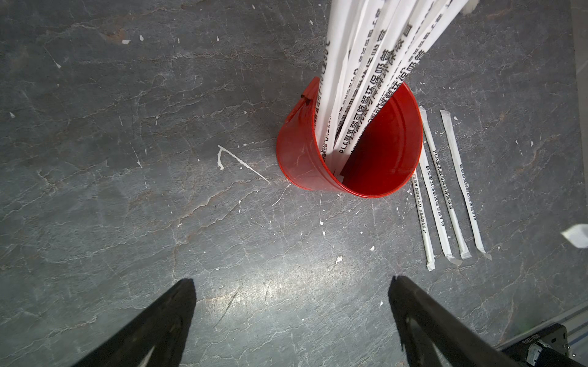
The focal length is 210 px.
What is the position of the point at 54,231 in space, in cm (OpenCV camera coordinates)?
(-21.1, 4.7, 18.2)

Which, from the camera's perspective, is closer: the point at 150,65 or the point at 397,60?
the point at 397,60

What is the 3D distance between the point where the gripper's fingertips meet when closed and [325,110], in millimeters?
101

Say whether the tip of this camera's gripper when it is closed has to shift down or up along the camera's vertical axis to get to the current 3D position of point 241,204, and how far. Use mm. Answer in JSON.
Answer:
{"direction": "up", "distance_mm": 21}

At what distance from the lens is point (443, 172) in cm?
32.4

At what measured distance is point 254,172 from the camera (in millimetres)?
235

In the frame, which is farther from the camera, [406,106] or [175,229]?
[175,229]

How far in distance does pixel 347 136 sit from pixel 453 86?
0.305 m

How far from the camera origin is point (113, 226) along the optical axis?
19.5 cm

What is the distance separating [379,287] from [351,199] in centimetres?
12.1

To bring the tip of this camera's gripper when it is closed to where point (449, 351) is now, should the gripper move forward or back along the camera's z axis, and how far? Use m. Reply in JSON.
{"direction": "back", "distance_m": 0.031}

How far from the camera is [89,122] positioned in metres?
0.192

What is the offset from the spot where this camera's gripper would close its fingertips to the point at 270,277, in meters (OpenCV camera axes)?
(-0.026, 0.060, 0.142)

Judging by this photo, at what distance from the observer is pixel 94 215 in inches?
7.50

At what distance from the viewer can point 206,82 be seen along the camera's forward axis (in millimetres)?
223

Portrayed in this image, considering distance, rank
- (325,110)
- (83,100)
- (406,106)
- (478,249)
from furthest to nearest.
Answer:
(478,249)
(83,100)
(406,106)
(325,110)

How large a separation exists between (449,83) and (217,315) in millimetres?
450

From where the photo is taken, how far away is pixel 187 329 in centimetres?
9.2

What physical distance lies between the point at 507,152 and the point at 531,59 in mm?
195

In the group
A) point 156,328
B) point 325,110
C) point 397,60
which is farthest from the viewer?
point 325,110

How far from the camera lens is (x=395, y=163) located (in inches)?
6.92

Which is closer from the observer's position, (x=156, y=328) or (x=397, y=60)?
(x=156, y=328)

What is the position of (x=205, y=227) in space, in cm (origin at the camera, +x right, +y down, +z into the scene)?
(-9.3, 5.2, 21.9)

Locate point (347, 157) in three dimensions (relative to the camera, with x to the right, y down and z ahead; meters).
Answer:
(0.048, -0.015, 0.181)

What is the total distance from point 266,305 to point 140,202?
169mm

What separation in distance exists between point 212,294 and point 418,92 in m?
0.375

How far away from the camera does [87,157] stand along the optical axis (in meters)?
0.190
